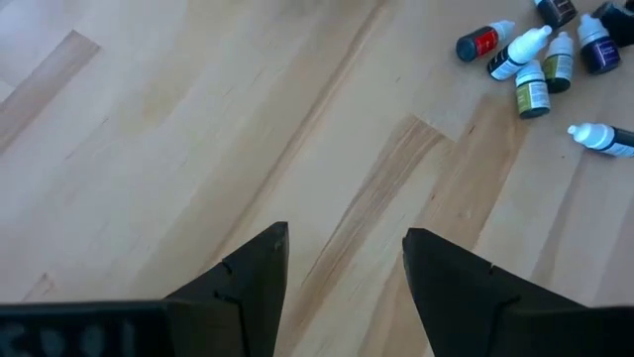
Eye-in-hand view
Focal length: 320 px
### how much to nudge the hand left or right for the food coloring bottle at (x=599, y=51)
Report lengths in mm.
207 millimeters right

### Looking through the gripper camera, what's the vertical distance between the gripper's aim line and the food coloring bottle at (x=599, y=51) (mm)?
66 millimeters up

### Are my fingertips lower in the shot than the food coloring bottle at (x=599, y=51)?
yes

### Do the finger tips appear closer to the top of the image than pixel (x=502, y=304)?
yes

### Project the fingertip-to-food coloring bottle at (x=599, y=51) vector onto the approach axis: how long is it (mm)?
approx. 171 millimeters

